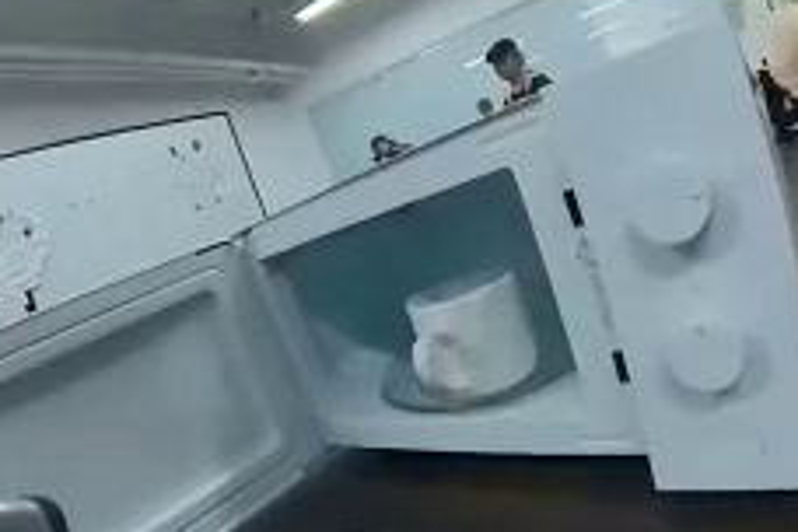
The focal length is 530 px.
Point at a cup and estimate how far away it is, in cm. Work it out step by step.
Pixel: (463, 327)
Opposite edges: (409, 357), (530, 323)
Apparent size = sqrt((530 - 409)**2 + (357 - 323)**2) = 126 px
Real size ~ 10.1 cm
Distance = focal length * real size / apparent size = 530 * 10.1 / 126 = 42.5 cm
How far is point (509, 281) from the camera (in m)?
0.406
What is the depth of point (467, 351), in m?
0.409
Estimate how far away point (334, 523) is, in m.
0.420
